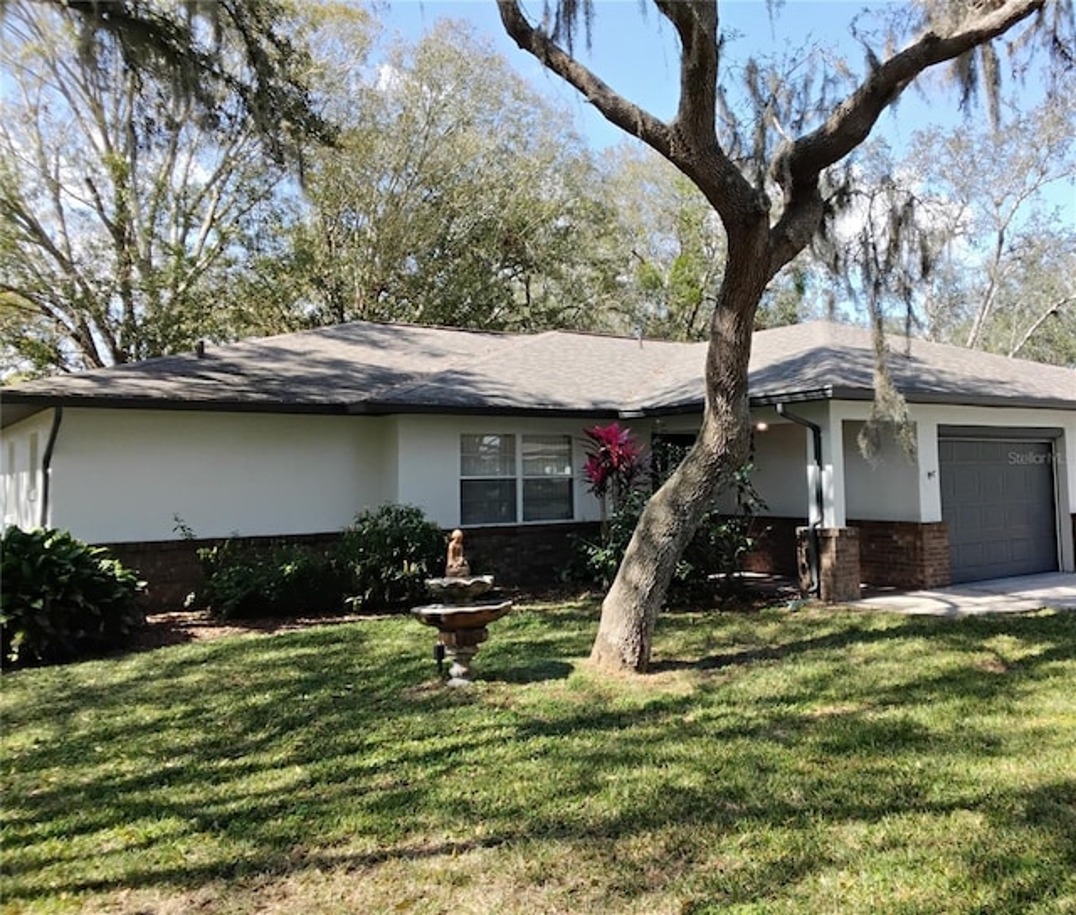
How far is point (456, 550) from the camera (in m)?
6.17
